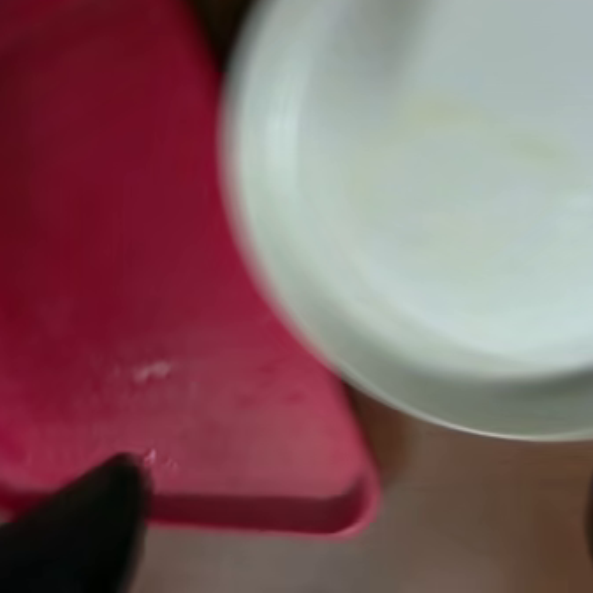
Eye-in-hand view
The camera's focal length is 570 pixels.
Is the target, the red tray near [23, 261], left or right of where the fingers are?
Left.
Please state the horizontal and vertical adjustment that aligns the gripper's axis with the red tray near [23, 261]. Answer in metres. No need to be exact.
Left 0.20 metres, down 0.06 metres.
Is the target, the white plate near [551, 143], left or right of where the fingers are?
Right.
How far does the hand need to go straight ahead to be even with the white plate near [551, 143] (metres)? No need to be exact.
About 0.12 metres.
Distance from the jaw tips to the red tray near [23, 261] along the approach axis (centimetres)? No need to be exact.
About 24 centimetres.
